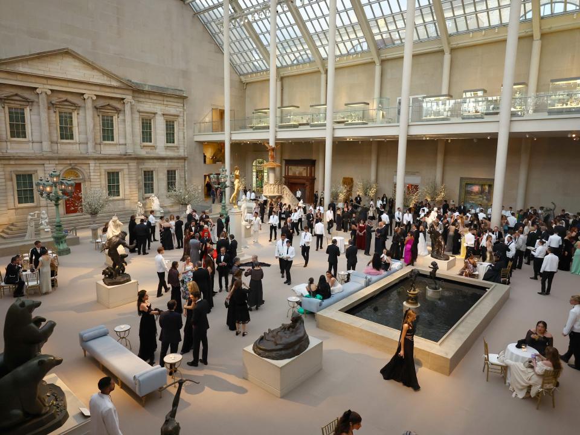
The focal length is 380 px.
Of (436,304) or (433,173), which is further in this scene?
(433,173)

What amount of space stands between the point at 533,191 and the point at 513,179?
4.27 feet

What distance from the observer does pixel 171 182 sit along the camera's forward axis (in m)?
29.4

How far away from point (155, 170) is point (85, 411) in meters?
24.6

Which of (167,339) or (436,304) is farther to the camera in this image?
(436,304)

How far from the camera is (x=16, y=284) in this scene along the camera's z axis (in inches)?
416

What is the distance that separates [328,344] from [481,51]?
22.8m

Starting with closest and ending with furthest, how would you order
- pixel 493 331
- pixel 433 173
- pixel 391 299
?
pixel 493 331 < pixel 391 299 < pixel 433 173

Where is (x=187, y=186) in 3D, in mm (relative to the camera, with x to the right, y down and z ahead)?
(-7708, -2297, 28938)

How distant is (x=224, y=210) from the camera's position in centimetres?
1684

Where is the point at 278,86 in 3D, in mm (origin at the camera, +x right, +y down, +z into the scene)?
(-1035, -11493, 33781)

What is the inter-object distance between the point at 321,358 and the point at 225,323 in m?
2.87

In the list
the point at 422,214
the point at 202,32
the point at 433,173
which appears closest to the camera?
the point at 422,214

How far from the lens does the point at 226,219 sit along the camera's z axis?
15.8 metres

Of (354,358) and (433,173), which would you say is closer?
(354,358)

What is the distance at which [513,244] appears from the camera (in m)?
13.5

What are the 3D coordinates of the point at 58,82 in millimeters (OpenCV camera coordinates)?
(-13055, -7628, 21719)

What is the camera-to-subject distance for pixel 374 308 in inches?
397

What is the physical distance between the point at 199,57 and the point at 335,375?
97.7 ft

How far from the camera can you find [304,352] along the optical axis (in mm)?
6668

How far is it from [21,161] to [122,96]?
284 inches

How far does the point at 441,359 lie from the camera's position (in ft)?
23.4

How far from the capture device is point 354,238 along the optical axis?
47.8 ft
